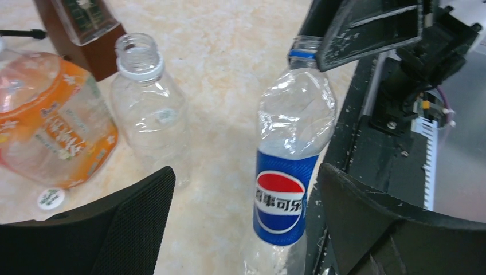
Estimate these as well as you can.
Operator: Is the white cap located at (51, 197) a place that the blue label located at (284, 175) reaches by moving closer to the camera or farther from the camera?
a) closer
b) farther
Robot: b
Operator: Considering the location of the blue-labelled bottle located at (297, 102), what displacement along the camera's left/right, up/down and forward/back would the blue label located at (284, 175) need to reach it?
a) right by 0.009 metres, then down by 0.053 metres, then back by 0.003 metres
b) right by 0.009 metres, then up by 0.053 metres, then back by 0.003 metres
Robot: b
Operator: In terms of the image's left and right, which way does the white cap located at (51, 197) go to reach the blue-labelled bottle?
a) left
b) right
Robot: b
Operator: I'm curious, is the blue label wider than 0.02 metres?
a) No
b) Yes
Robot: b
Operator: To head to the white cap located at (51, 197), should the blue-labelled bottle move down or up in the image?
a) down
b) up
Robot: a
